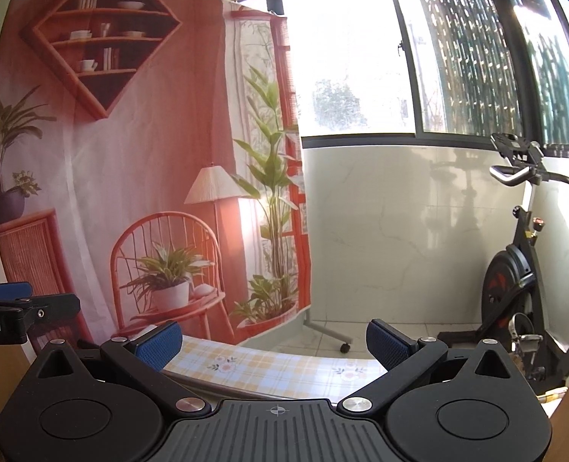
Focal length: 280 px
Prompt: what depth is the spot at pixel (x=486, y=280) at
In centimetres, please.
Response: The range from the camera to the spot at pixel (x=486, y=280) is 116.2 cm.

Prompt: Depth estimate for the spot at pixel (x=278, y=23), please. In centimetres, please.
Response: The depth of the spot at pixel (x=278, y=23) is 110.6 cm.

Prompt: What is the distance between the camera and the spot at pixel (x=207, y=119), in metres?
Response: The camera is separated from the spot at pixel (x=207, y=119) by 0.936 m.

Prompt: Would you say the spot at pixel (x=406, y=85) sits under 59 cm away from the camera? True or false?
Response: False.

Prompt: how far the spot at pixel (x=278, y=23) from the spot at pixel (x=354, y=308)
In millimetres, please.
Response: A string stretched from the spot at pixel (x=278, y=23) to the spot at pixel (x=354, y=308) would measure 1570 mm.

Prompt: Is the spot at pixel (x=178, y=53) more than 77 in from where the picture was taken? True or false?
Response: False.

